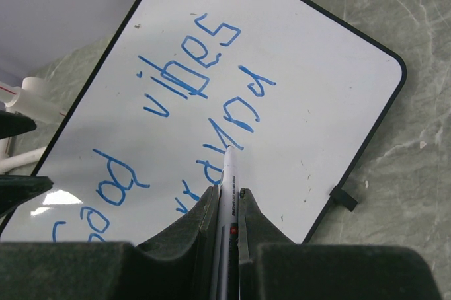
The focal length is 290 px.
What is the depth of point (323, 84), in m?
0.315
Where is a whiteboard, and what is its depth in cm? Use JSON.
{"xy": [250, 74], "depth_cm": 31.4}
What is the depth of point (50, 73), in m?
0.755
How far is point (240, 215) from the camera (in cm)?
10.3
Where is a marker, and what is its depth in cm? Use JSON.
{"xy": [223, 299], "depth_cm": 8.4}
